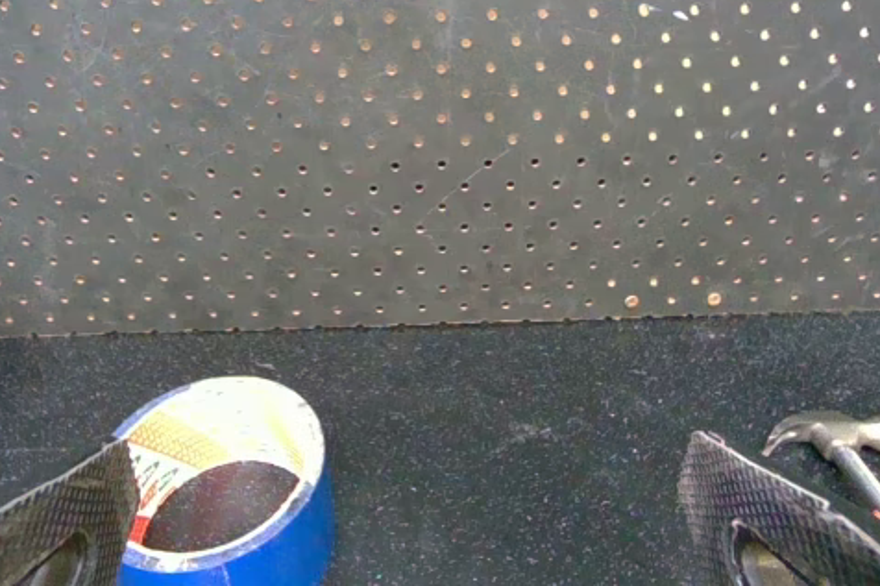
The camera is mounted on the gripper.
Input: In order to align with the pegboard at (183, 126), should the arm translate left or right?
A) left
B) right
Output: A
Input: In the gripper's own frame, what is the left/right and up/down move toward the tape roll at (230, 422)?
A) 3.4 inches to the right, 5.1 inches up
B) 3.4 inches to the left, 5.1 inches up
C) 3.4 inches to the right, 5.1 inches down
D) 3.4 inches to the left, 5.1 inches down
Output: D
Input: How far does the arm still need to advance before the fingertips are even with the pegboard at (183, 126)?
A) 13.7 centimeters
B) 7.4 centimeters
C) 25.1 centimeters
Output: C
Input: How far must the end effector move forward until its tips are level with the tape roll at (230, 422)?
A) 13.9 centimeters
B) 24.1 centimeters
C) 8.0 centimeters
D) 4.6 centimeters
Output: A
